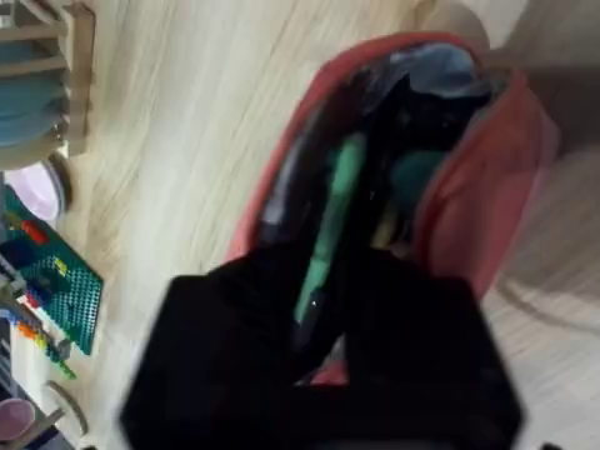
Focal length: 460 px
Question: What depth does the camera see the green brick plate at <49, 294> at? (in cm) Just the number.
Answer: 54.3

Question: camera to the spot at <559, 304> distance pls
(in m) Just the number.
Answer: 0.214

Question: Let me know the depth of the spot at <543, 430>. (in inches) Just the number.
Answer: 9.8

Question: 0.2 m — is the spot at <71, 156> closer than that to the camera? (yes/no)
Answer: no

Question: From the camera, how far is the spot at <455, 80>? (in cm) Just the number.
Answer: 19.4

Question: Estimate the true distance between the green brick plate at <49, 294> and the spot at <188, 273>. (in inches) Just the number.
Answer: 10.2

